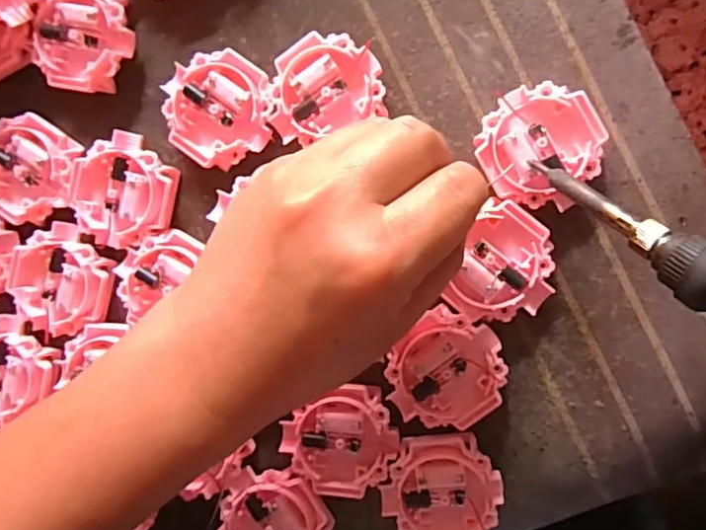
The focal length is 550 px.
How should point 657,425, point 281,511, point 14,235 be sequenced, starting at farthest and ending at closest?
point 14,235, point 281,511, point 657,425

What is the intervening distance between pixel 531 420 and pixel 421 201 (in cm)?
14.0

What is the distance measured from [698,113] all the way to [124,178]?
0.791 meters

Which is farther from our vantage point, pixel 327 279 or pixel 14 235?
pixel 14 235

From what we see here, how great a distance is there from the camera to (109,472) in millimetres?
194

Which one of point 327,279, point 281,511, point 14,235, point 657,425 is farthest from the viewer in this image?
point 14,235

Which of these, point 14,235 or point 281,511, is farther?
point 14,235

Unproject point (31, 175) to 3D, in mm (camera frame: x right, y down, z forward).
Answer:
(-161, -46, 286)

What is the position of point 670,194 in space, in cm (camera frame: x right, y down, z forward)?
(14.1, -3.1, 23.3)

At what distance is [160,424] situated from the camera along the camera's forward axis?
0.191 m

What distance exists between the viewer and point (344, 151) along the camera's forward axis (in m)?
0.178

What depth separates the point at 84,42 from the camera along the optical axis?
0.275m

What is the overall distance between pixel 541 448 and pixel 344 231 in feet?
0.531

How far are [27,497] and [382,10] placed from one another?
0.241 metres

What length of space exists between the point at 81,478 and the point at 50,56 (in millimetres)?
203

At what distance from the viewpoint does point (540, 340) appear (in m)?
0.251

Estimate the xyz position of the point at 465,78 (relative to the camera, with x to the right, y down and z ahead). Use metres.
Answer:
(0.053, -0.087, 0.248)

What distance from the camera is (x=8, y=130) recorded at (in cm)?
28.6

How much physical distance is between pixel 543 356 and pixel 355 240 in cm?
13.5

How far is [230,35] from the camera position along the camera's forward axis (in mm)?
271

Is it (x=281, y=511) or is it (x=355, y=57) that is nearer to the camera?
(x=355, y=57)

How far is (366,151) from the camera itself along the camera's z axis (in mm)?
173

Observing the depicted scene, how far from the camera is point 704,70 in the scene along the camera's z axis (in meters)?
0.744
